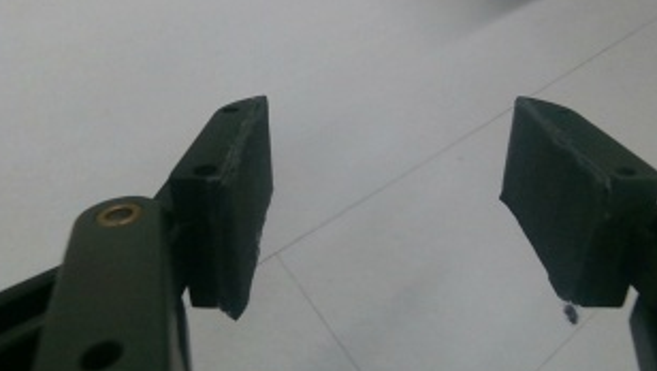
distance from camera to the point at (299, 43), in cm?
Somewhere near 25.7cm.
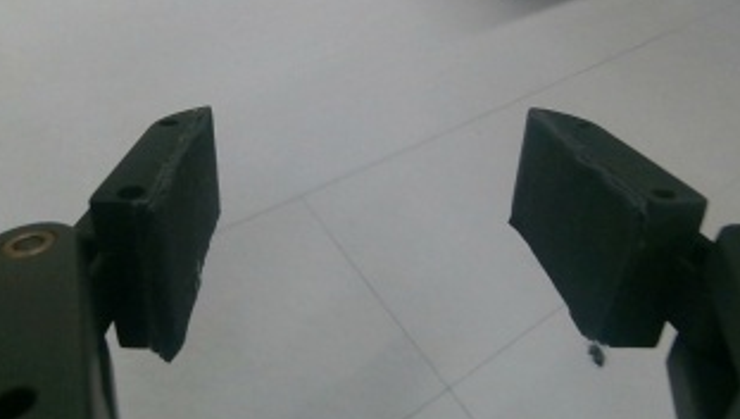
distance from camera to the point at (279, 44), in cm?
Somewhere near 27.6cm.
